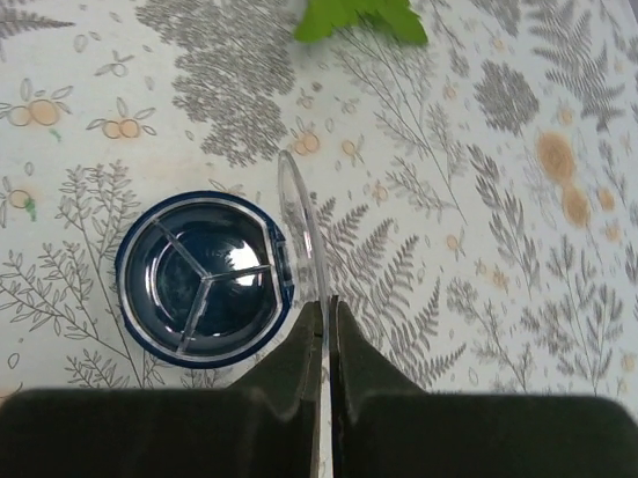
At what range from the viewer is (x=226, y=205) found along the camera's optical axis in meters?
0.193

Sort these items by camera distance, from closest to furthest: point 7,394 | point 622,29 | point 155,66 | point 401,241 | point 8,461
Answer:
1. point 8,461
2. point 7,394
3. point 155,66
4. point 401,241
5. point 622,29

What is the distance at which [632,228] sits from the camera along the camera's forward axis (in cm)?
35.8

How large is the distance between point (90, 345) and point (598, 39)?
0.458 metres

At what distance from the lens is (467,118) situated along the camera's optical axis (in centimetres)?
31.5

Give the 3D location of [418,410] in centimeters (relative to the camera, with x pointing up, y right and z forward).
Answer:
(-1.3, 0.7, 3.3)

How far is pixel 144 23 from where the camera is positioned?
242mm

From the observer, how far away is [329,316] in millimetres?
128

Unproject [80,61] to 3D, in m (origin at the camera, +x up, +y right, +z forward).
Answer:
(0.086, -0.116, 0.226)

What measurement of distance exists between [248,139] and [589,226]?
0.264 metres

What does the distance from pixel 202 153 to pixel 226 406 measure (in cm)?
21.9

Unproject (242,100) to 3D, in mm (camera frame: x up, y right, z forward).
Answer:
(76, -42, 254)

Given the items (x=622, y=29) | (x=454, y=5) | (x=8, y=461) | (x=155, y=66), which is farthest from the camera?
(x=622, y=29)

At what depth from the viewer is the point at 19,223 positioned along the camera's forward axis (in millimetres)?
200

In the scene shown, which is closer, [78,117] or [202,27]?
[78,117]

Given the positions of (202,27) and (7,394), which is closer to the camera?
(7,394)

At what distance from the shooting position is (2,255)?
0.195m

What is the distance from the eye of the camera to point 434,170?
29.4 centimetres

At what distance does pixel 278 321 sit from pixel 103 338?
80 millimetres

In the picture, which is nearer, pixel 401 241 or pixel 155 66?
pixel 155 66

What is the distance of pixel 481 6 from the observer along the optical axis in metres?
0.347

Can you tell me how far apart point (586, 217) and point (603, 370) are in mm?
114

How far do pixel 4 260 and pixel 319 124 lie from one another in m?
0.171
